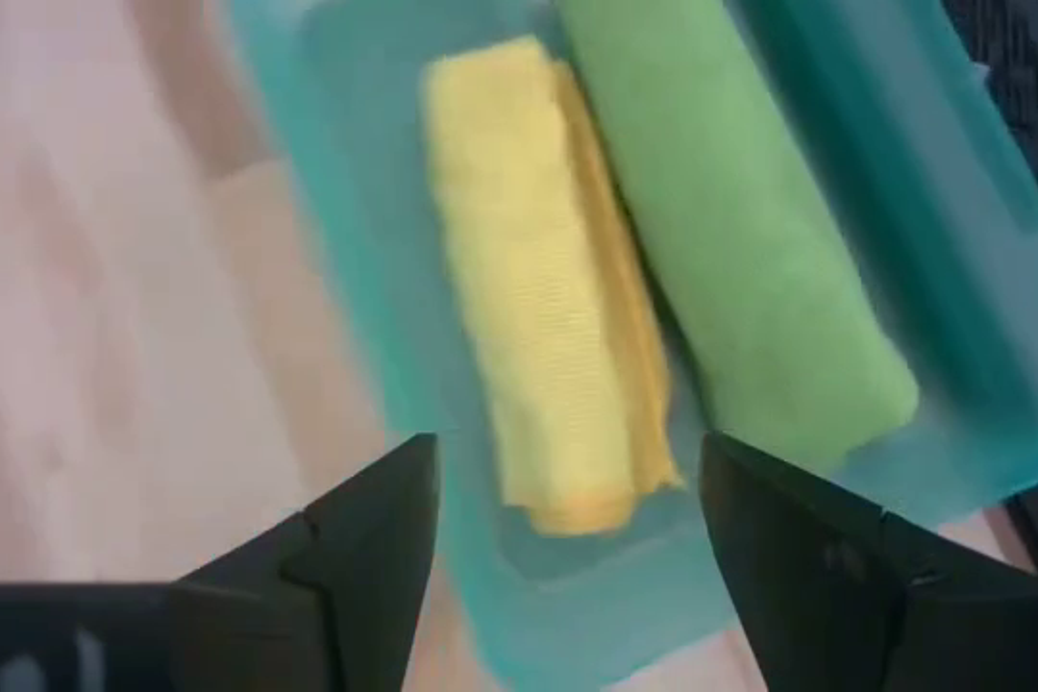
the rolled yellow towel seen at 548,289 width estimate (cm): 6.1
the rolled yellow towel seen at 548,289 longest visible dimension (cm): 15.7
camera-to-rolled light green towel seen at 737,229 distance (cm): 19.2
